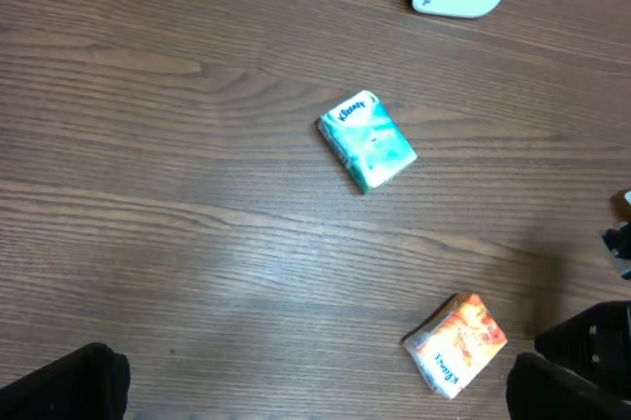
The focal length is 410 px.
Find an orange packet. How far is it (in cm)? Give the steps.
Pixel: (453, 344)
Edge pixels: (422, 373), (489, 315)
Span in the image = √((489 - 422)² + (373 - 315)²) = 89 px
True span ≈ 7.4 cm
Distance = focal length × true span / span in the image = 410 × 7.4 / 89 = 34.1 cm
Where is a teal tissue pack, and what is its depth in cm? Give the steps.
Pixel: (372, 149)
Edge pixels: (341, 104), (392, 177)
Span in the image = √((392 - 341)² + (177 - 104)²) = 89 px
True span ≈ 7.4 cm
Distance = focal length × true span / span in the image = 410 × 7.4 / 89 = 34.1 cm
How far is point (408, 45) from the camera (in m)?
0.39
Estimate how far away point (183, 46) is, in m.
0.34
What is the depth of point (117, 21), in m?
0.33
